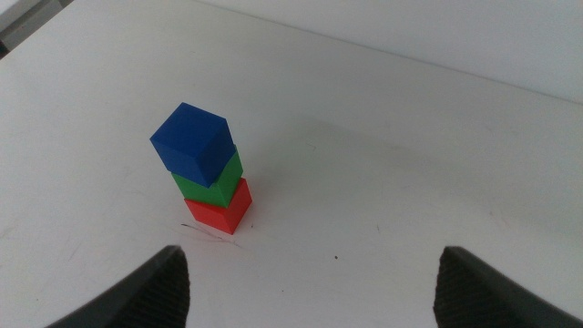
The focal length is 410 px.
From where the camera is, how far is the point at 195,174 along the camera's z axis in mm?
378

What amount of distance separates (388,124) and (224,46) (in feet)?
1.008

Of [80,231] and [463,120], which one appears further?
[463,120]

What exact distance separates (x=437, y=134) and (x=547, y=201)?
0.479 feet

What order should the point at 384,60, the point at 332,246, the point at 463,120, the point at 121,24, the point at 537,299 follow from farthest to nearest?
the point at 121,24 → the point at 384,60 → the point at 463,120 → the point at 332,246 → the point at 537,299

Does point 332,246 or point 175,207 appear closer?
point 332,246

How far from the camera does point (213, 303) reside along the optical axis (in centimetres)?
43.3

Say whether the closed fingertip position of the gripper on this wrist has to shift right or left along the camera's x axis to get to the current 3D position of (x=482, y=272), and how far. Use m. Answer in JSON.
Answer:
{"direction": "right", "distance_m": 0.039}

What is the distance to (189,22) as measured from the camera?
732mm

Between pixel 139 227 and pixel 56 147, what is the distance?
0.198 meters

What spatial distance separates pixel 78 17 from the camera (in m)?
0.771

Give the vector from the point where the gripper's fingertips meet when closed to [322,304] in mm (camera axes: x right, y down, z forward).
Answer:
(30, 110, 304)

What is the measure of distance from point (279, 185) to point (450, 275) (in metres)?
0.408

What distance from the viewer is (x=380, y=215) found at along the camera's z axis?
477 millimetres

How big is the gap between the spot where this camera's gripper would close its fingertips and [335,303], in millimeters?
325

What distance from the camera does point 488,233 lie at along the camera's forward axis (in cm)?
45.4

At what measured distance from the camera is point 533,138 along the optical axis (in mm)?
524

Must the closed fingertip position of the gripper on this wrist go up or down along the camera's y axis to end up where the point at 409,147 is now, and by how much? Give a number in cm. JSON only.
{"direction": "up", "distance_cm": 5.7}

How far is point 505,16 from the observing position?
513 millimetres

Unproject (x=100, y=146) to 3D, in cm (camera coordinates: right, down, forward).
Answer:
(-25.8, -2.8, 57.6)

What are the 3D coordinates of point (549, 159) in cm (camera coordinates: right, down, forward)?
(32.2, -0.8, 50.3)

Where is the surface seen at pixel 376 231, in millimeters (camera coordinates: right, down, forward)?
(103, 74, 466)

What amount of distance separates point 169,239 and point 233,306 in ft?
0.376

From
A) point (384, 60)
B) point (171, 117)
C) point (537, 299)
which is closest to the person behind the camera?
point (537, 299)

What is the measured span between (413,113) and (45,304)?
50.3cm

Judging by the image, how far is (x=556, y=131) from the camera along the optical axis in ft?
1.730

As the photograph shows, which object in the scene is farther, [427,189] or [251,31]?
[251,31]
